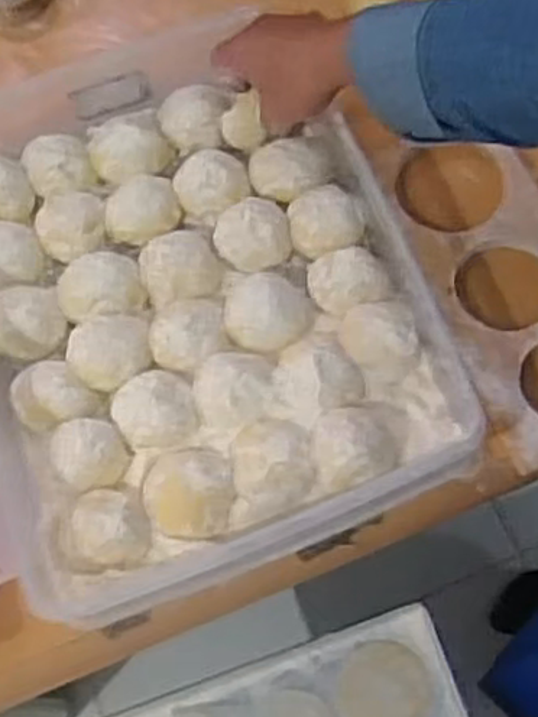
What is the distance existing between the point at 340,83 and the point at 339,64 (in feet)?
0.04

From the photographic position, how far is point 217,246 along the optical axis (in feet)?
2.15

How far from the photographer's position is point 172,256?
2.110ft

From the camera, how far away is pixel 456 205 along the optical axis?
69.7cm

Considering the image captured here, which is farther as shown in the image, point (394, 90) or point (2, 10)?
point (2, 10)

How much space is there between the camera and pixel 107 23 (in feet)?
2.53

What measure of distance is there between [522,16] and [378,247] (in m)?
0.22

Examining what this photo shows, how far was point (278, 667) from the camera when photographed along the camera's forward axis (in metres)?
0.84

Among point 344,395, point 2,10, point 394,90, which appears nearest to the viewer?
point 394,90

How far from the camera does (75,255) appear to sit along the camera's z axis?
676 mm

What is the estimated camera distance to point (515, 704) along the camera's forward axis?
2.662 feet

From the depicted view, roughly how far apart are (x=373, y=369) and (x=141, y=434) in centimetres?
15.5

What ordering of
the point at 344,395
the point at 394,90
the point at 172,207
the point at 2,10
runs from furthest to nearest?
the point at 2,10 > the point at 172,207 > the point at 344,395 > the point at 394,90

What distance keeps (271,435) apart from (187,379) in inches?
3.06

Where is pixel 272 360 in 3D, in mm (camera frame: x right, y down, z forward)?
(3, 1, 628)

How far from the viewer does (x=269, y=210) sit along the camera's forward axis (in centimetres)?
65.2

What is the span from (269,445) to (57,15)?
421mm

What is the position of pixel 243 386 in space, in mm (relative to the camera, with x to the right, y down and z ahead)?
(-16, 18, 601)

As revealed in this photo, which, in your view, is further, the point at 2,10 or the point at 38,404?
the point at 2,10

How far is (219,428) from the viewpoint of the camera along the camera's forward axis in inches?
24.09

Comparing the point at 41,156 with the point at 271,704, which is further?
the point at 271,704

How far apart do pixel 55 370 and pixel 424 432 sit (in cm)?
24.4

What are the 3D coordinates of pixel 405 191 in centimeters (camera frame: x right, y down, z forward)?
(10.2, -12.5, 69.3)
